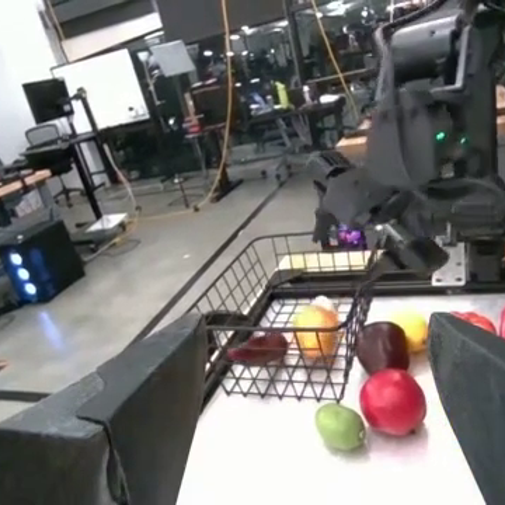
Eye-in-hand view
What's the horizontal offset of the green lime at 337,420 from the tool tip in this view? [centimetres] 5.4 to the right
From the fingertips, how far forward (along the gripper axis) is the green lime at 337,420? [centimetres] 29.2
